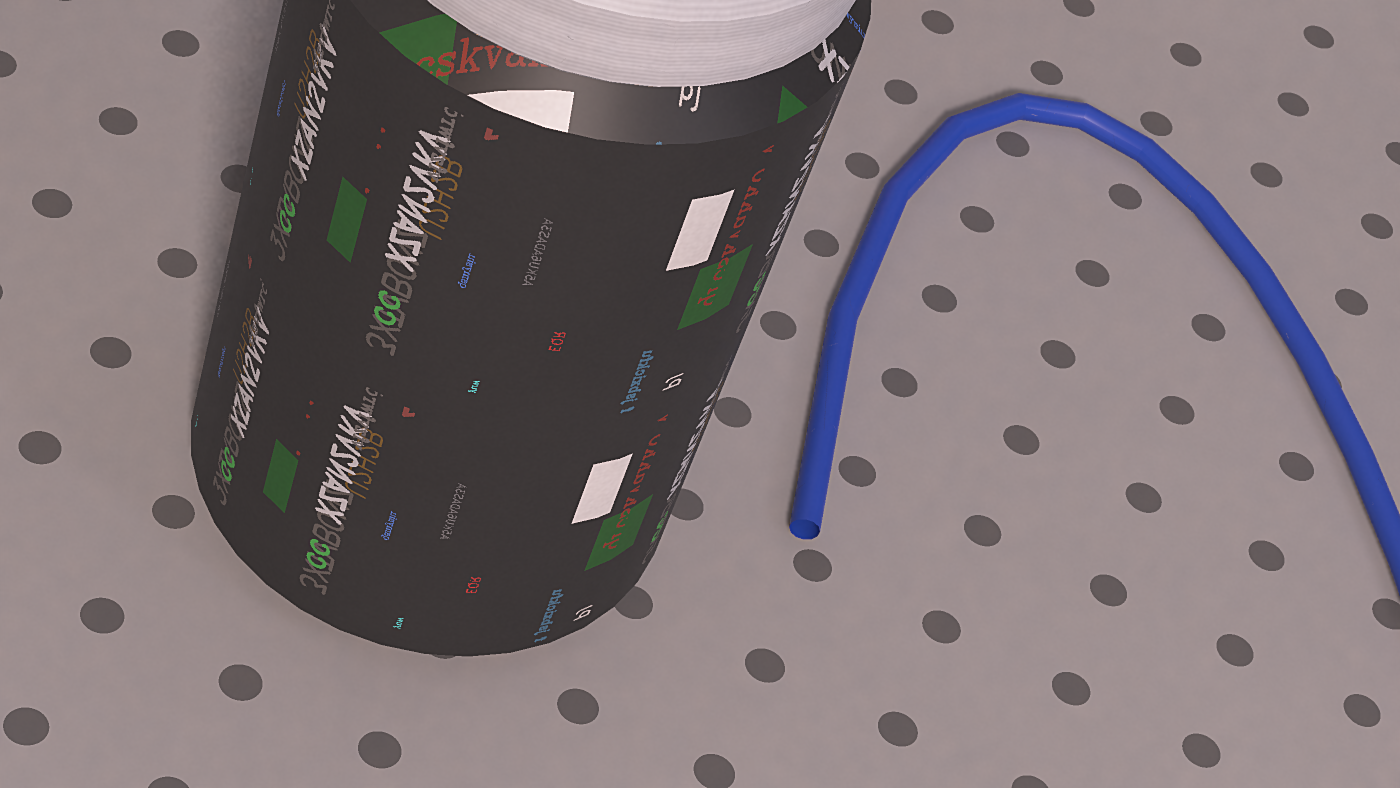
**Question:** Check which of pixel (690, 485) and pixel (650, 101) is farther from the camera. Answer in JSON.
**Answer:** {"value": "pixel (690, 485)"}

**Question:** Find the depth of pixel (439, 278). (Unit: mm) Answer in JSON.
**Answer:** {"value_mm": 409}

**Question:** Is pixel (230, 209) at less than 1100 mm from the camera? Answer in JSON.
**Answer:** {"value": true}

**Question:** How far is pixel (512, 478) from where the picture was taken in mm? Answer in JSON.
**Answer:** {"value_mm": 437}

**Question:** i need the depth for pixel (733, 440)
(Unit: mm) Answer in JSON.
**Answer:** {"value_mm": 518}

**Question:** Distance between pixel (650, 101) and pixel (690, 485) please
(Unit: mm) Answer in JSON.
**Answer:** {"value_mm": 130}

